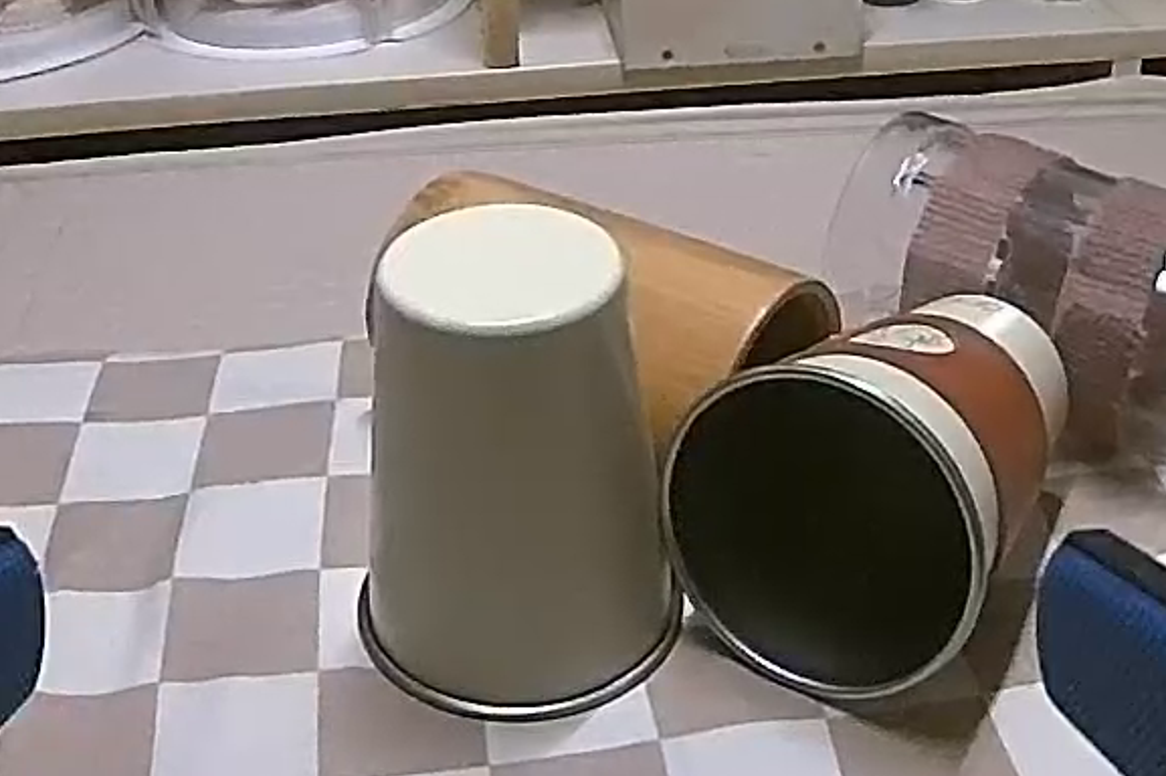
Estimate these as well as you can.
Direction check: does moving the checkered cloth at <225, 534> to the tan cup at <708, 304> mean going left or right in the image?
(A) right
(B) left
(A)
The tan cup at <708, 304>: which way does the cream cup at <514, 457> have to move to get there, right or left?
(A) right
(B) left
(A)
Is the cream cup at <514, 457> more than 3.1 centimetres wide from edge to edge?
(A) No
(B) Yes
(B)
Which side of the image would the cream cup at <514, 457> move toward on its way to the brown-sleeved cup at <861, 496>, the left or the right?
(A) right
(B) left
(A)
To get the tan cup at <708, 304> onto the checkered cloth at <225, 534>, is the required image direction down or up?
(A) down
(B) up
(A)
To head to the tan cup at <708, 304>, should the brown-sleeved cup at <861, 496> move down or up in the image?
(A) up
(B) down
(A)
